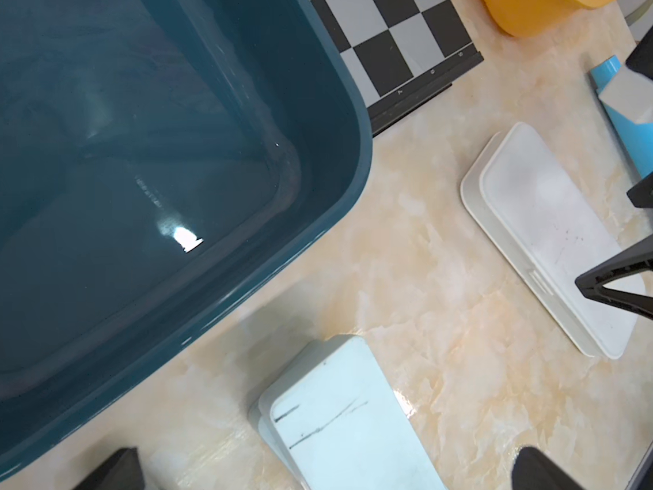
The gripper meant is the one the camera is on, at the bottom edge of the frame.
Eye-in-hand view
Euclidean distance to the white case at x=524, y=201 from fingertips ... 0.278 meters
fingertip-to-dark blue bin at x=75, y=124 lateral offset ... 0.136 meters to the left
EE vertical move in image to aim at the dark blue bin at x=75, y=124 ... up
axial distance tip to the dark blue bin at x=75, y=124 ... 0.153 meters
